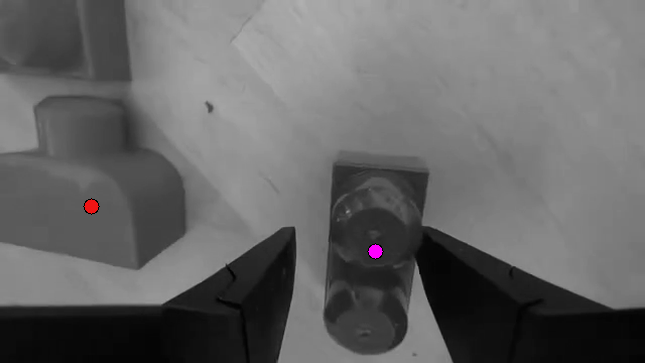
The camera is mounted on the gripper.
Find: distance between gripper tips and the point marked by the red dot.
89 mm
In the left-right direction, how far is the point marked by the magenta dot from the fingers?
Right 3 mm
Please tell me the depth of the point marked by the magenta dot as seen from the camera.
86 mm
